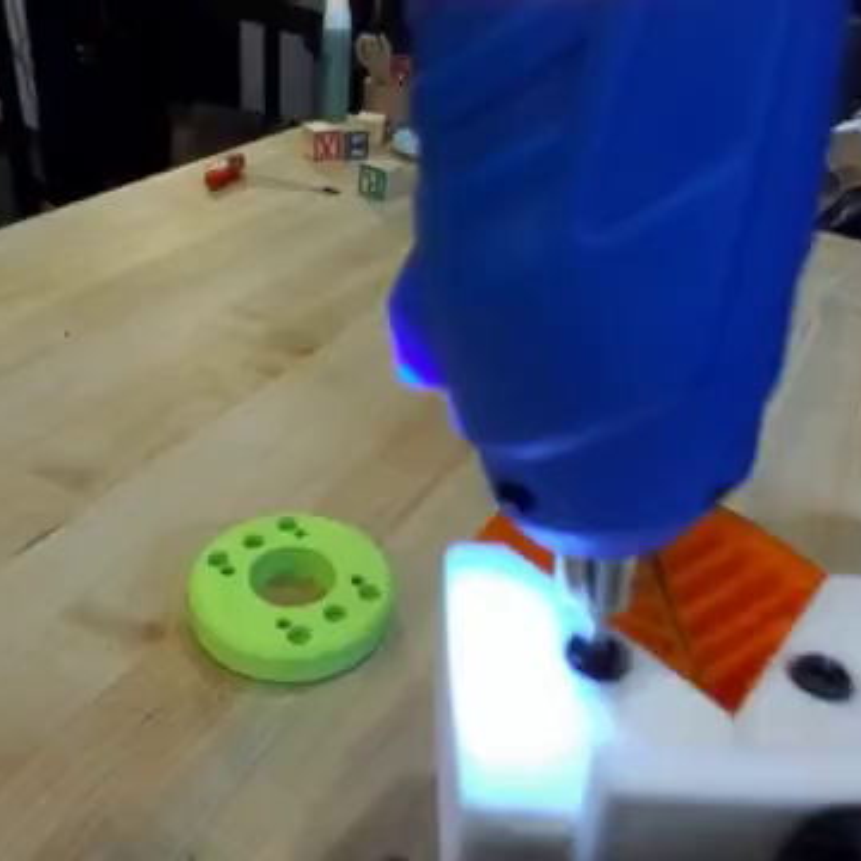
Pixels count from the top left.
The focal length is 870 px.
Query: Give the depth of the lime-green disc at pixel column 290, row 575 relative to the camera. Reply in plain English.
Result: Seen from the camera, the lime-green disc at pixel column 290, row 575 lies at a depth of 40.5 cm.
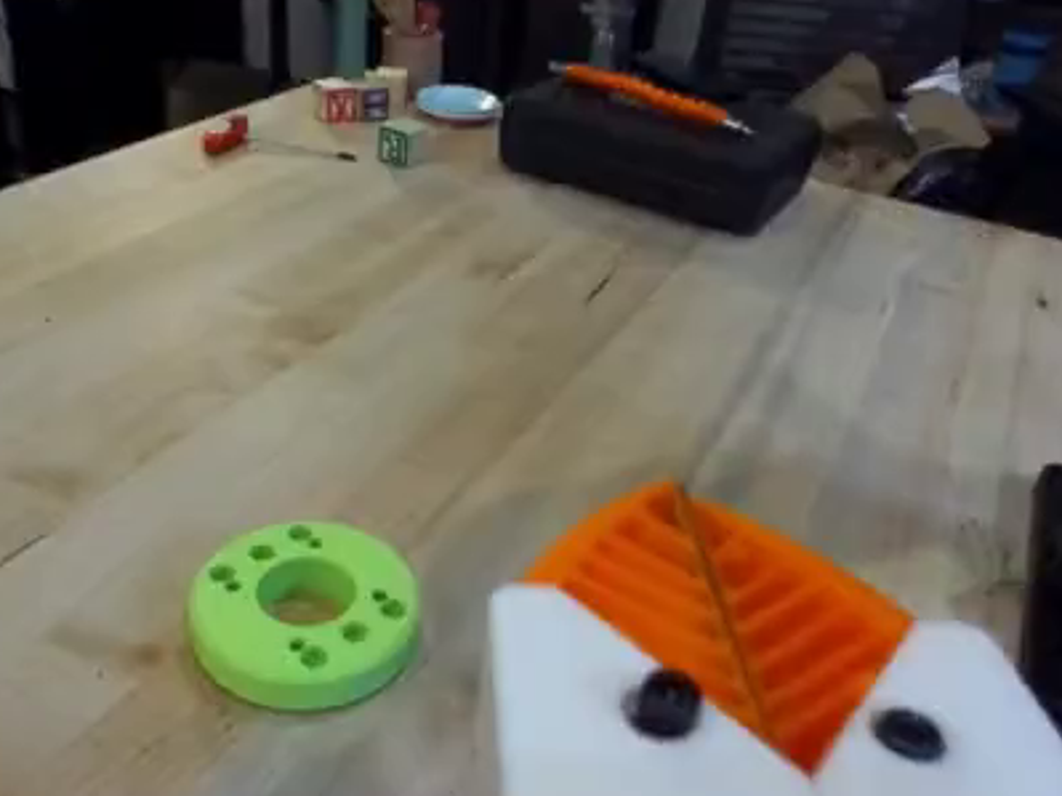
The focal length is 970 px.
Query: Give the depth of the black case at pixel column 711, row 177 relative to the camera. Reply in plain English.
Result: Seen from the camera, the black case at pixel column 711, row 177 lies at a depth of 74.1 cm.
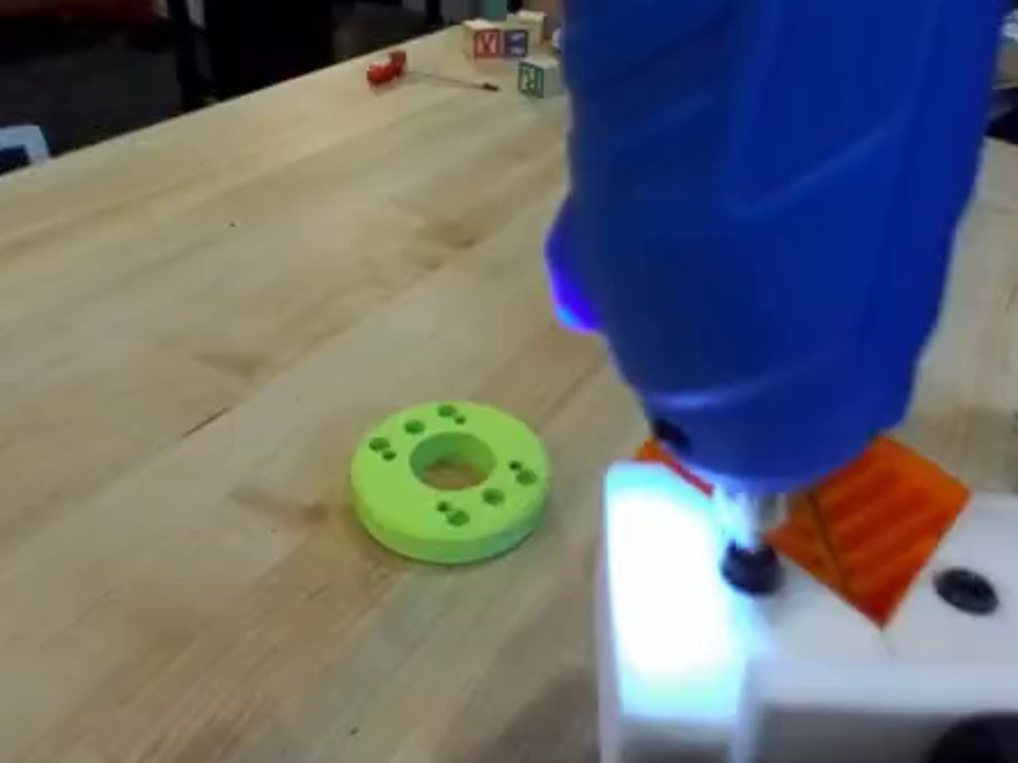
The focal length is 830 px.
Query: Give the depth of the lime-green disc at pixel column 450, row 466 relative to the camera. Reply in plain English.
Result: Seen from the camera, the lime-green disc at pixel column 450, row 466 lies at a depth of 39.9 cm.
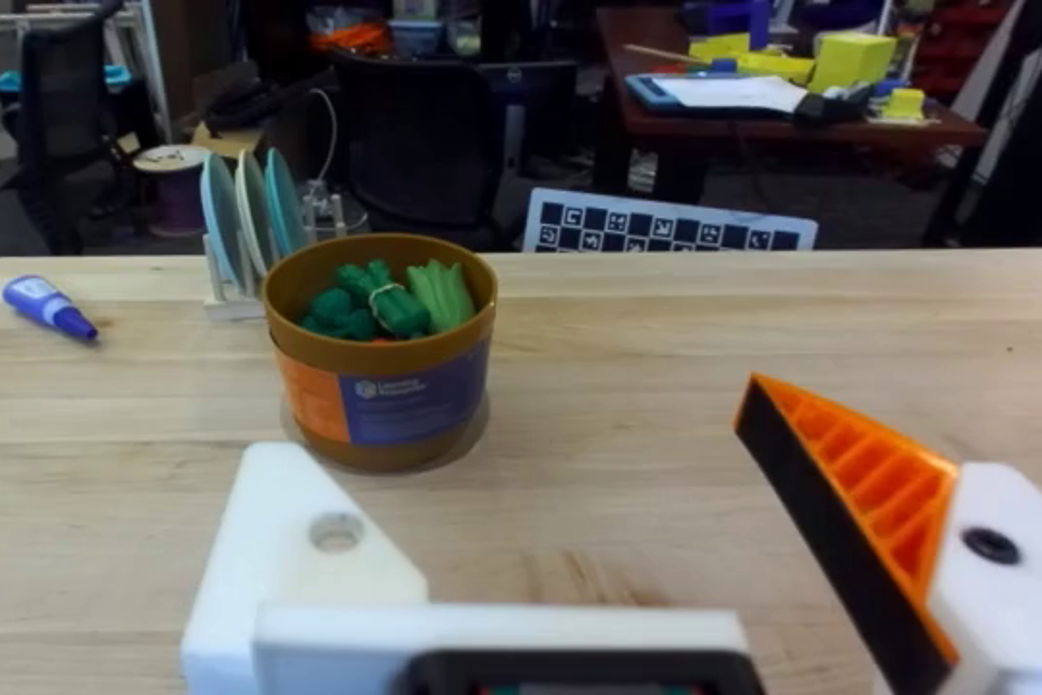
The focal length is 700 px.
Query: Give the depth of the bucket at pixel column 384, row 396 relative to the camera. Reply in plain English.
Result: Seen from the camera, the bucket at pixel column 384, row 396 lies at a depth of 38.3 cm.
